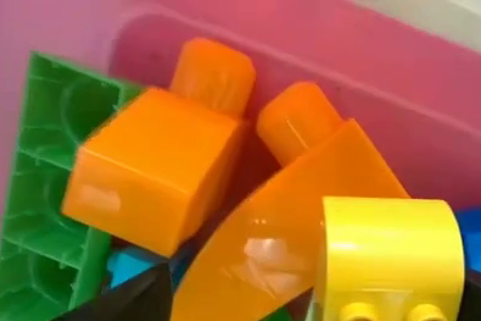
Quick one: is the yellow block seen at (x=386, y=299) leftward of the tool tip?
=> Nope.
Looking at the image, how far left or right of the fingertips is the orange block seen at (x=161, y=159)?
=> Left 4.0cm.
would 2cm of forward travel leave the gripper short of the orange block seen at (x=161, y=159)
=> Nope.
